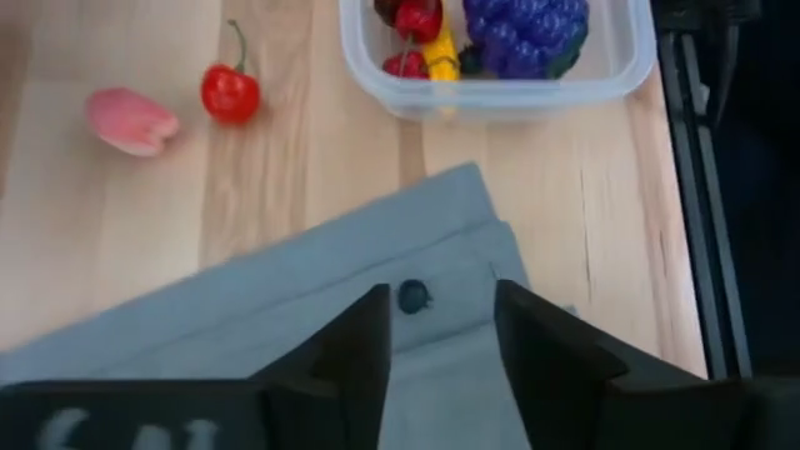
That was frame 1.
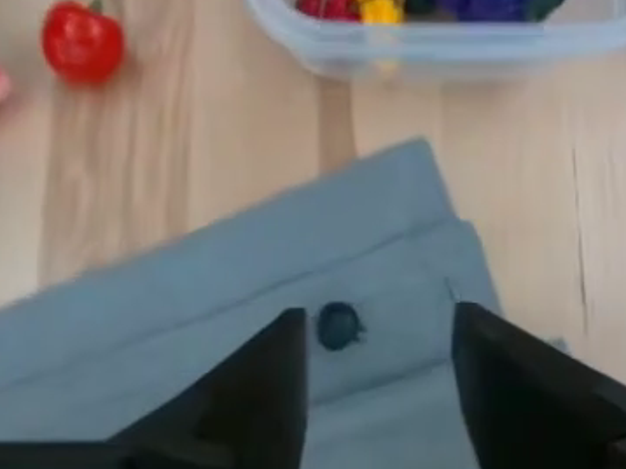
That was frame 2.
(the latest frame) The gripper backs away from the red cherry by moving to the right.
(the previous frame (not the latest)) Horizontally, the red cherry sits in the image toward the left.
